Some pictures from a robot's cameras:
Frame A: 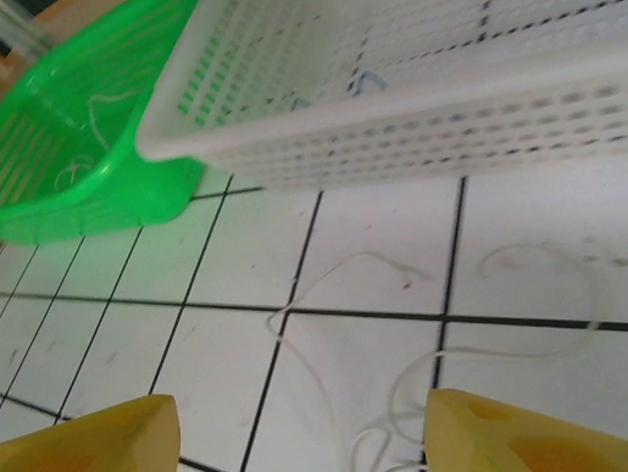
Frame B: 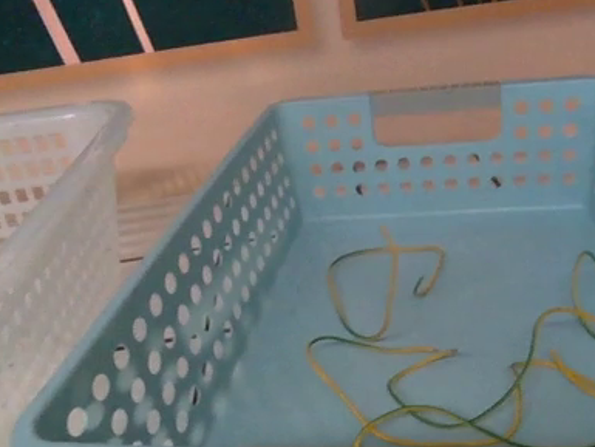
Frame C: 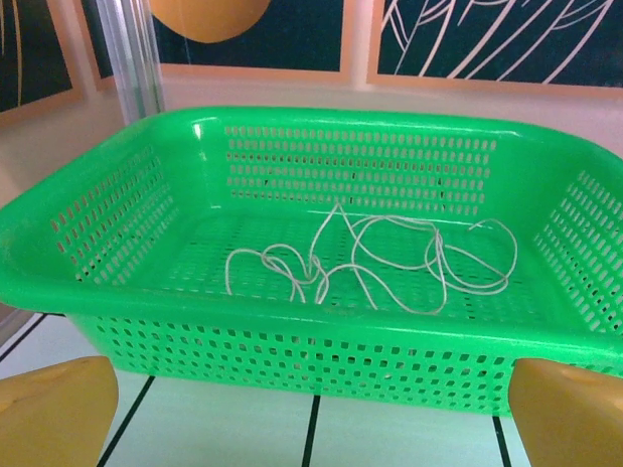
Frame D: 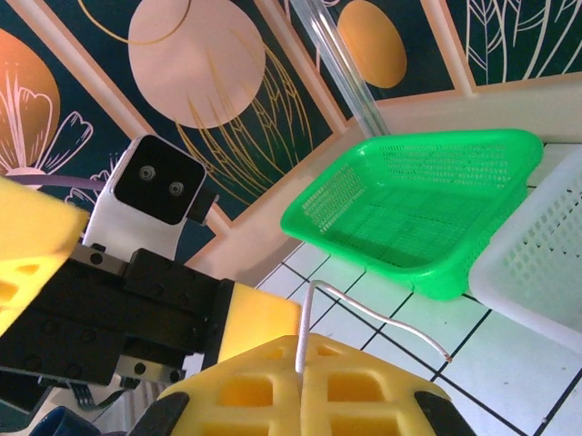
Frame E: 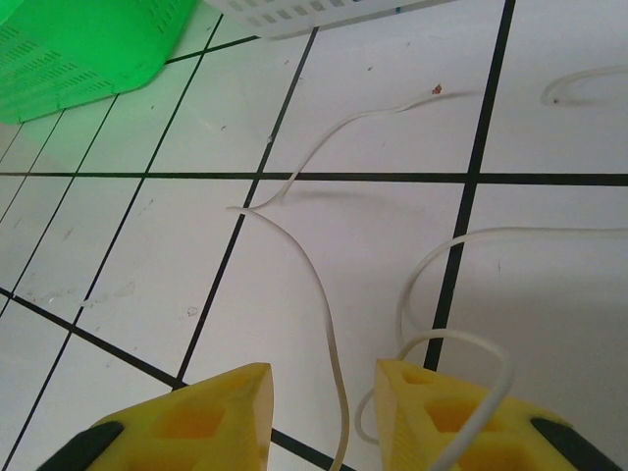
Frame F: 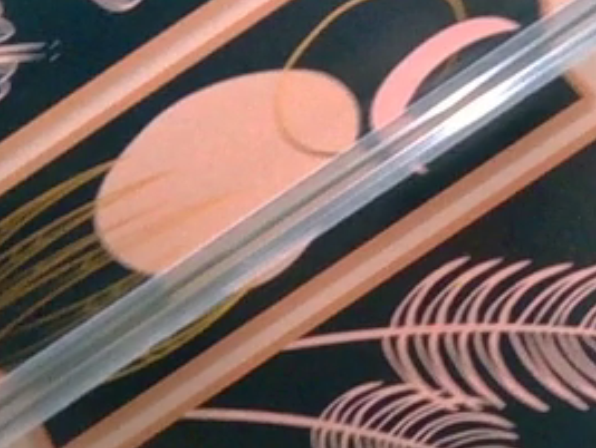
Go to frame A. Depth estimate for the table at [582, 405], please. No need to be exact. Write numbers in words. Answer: twenty centimetres
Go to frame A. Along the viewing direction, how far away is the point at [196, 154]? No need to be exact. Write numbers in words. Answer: twenty-six centimetres
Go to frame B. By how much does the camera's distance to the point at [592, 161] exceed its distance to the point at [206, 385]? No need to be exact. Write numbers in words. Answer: nine centimetres
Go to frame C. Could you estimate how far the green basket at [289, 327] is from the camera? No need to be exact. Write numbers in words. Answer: fifteen centimetres
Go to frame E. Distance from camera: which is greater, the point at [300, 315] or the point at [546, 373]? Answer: the point at [300, 315]
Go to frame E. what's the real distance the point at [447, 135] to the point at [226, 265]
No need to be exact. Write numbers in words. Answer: eleven centimetres
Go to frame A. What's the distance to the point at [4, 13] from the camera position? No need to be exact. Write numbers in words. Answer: sixty-eight centimetres
